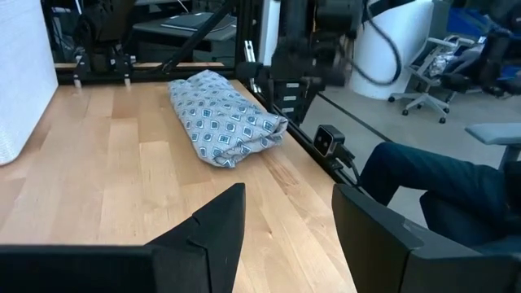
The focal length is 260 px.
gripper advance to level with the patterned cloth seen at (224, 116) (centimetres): 36
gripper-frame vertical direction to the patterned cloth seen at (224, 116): down
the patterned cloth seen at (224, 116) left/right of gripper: left
